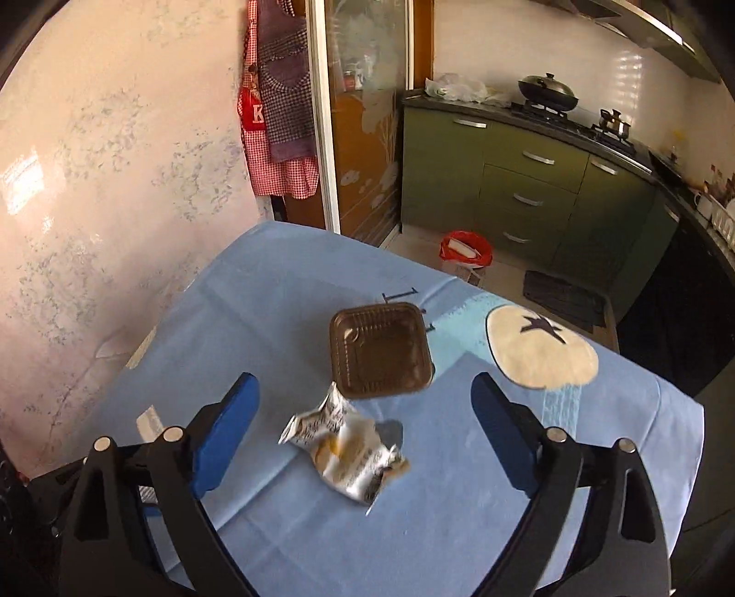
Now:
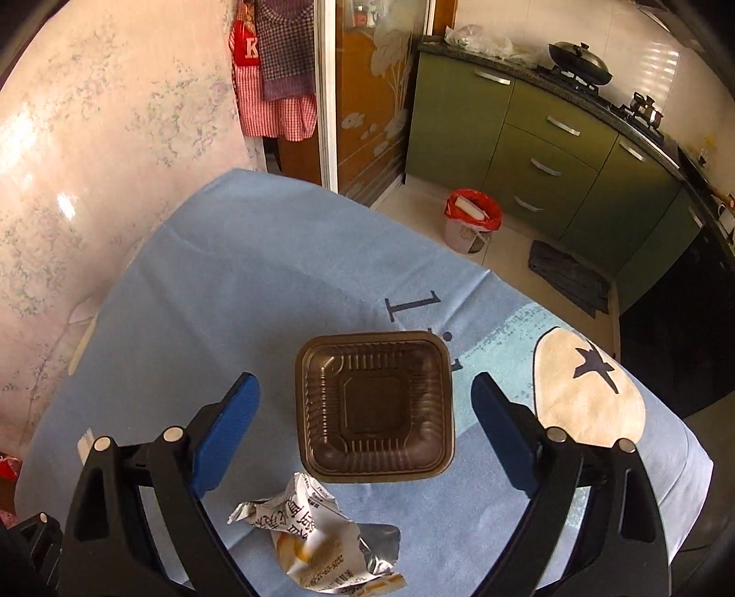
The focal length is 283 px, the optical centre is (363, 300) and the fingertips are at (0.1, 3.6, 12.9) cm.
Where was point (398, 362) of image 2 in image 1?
[392, 324]
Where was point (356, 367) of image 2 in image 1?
[366, 330]
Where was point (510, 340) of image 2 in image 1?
[468, 312]
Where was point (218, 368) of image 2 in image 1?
[271, 348]
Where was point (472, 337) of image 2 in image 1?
[440, 310]
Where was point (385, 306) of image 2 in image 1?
[382, 297]
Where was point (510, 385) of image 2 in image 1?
[469, 337]
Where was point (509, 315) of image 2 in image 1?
[468, 298]
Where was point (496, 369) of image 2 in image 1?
[459, 329]
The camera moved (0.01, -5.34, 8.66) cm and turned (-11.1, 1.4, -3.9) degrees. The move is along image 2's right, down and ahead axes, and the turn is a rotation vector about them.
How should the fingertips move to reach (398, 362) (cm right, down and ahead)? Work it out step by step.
In image 1: (392, 324)
Lens distortion: small
Without the rotation = (392, 324) rotated by (11.1, -1.4, 3.9) degrees = (385, 271)
Shift in y = 271 - 362 = -91 px
Pixels from centre = 271 - 300 = -29 px
Depth = (focal length * move down - pixels from centre * move ahead) / shift = (283 * (-5.34) - (-29) * 8.66) / (-91) = (-1511.22 - (-251.14)) / (-91) = -1260.08 / (-91) = 13.8 cm
Right of the camera = (x - centre x) * depth / focal length = (398 - 363) * 13.8 / 283 = 1.7 cm
Down from the camera = (y - centre y) * depth / focal length = (362 - 300) * 13.8 / 283 = 3.0 cm
From the fingertips = (right, down, depth) - fingertips = (1.7, 3.0, 13.8) - (0.1, 3.6, 12.9) = (1.6, -0.6, 0.9) cm
Between the fingers? maybe
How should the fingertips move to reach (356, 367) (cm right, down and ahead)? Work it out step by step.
In image 1: (366, 330)
Lens distortion: small
Without the rotation = (366, 330) rotated by (11.1, -1.4, 3.9) degrees = (359, 275)
Shift in y = 275 - 367 = -92 px
Pixels from centre = 275 - 300 = -25 px
Depth = (focal length * move down - pixels from centre * move ahead) / shift = (283 * (-5.34) - (-25) * 8.66) / (-92) = (-1511.22 - (-216.5)) / (-92) = -1294.72 / (-92) = 14.1 cm
Right of the camera = (x - centre x) * depth / focal length = (356 - 363) * 14.1 / 283 = -0.3 cm
Down from the camera = (y - centre y) * depth / focal length = (367 - 300) * 14.1 / 283 = 3.3 cm
From the fingertips = (right, down, depth) - fingertips = (-0.3, 3.3, 14.1) - (0.1, 3.6, 12.9) = (-0.4, -0.3, 1.2) cm
Between the fingers? maybe
